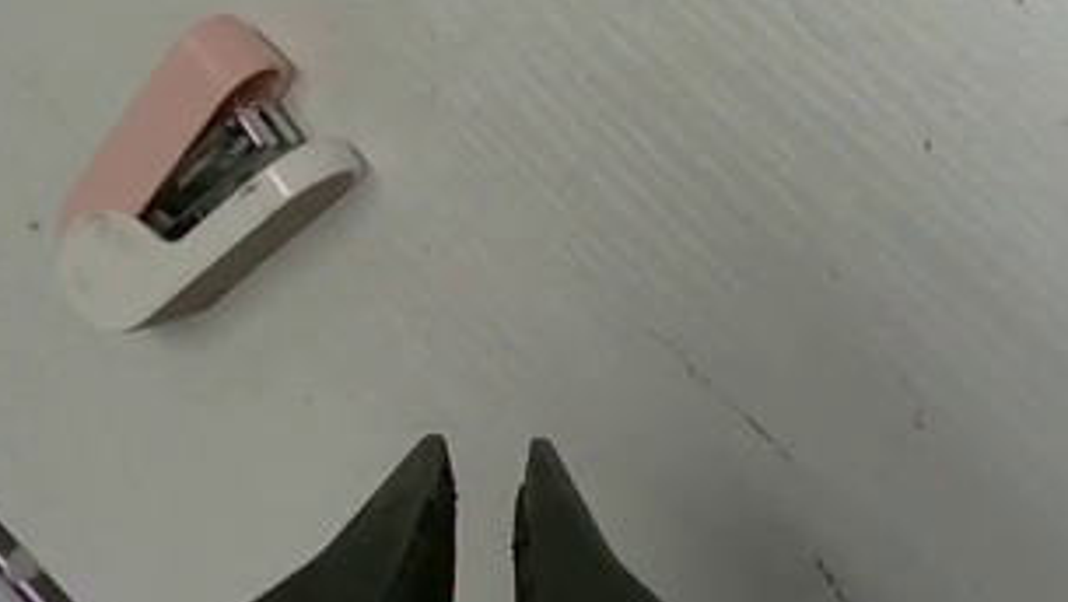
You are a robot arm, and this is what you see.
Question: Let me know whether the white-pink stapler at (204, 180) exceeds 80 mm in width. (yes/no)
Answer: No

Question: how long the white-pink stapler at (204, 180) in real life
In mm, please.
Answer: Lengthwise, the white-pink stapler at (204, 180) comes in at around 60 mm.

Question: How far away does the white-pink stapler at (204, 180) sit from the point where this was shot (mm)?
Answer: The scene depth at the white-pink stapler at (204, 180) is 280 mm.

